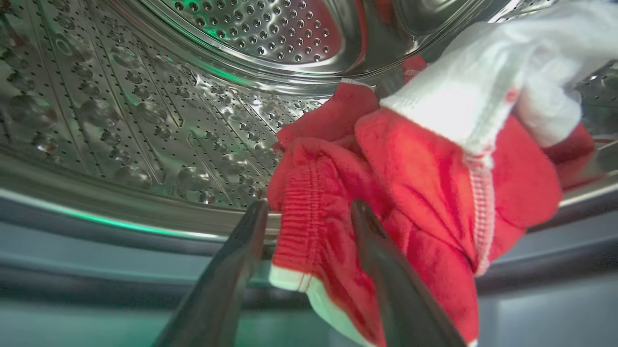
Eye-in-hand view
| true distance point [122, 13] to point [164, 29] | 4 cm. |
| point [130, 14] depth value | 26 cm. |
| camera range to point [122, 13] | 25 cm. |
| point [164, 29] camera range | 28 cm. |
